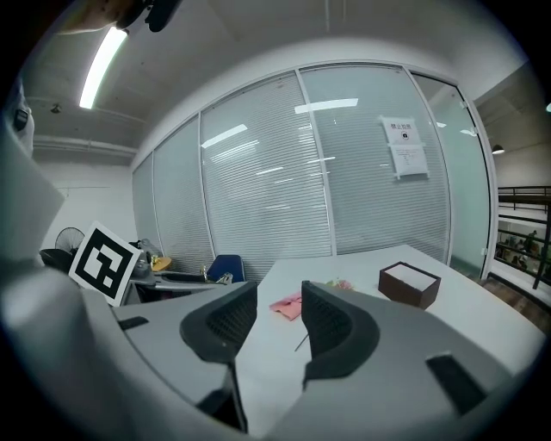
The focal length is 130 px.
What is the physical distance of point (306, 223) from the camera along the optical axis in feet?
3.02

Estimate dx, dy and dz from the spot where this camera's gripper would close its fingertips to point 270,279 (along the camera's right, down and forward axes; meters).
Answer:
(-0.043, 0.286, 0.592)

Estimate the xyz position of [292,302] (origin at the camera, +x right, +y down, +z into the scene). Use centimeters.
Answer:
(5.0, 32.6, 46.0)

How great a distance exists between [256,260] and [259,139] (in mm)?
996

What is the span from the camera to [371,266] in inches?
24.01

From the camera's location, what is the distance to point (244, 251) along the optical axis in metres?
1.08

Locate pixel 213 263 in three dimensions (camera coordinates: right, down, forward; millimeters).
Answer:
(-601, 399, 1090)

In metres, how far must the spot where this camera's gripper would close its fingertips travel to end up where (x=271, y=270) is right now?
0.76

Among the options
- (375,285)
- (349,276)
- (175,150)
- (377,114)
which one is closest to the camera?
(375,285)

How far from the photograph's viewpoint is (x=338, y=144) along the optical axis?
803mm

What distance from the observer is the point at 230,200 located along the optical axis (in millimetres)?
1066

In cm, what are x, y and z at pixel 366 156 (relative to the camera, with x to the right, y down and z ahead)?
(60.5, -44.2, 76.1)

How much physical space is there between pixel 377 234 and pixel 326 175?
1.823 feet

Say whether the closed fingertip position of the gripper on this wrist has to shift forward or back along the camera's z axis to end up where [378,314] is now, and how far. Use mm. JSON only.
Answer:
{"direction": "back", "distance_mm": 65}

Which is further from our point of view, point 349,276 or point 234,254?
point 234,254

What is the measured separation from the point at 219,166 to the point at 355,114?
3.888 ft

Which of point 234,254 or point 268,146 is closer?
point 268,146

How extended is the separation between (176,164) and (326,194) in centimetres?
165.5

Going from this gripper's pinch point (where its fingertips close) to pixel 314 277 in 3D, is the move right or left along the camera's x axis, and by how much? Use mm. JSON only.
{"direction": "right", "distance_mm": 192}

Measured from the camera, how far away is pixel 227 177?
3.454ft

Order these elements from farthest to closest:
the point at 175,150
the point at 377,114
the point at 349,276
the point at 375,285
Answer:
the point at 175,150 > the point at 377,114 > the point at 349,276 > the point at 375,285

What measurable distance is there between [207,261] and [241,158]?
106.4 centimetres

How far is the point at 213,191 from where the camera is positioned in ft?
3.63

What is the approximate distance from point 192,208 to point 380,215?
1.67m

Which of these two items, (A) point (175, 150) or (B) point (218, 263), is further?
(A) point (175, 150)

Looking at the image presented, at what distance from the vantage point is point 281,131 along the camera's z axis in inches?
35.23

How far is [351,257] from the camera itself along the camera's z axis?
2.525ft
